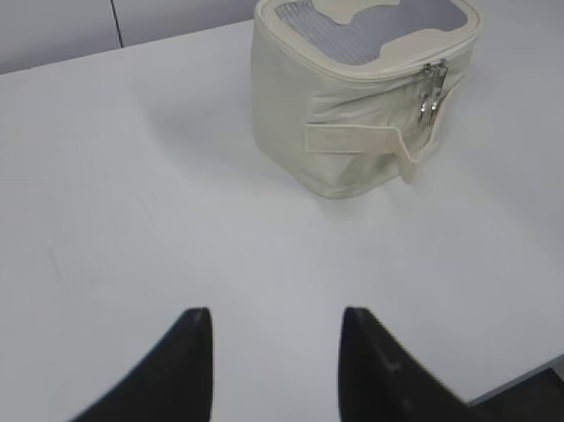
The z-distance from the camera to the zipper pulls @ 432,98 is 0.453 metres.
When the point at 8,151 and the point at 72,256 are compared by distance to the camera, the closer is the point at 72,256.
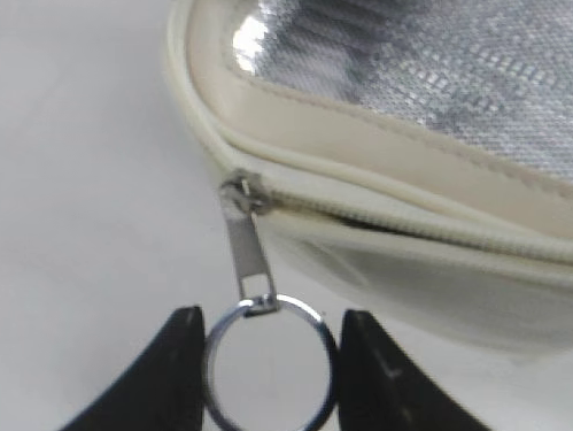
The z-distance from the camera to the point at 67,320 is 0.277 metres.
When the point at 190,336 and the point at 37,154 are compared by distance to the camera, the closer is the point at 190,336.
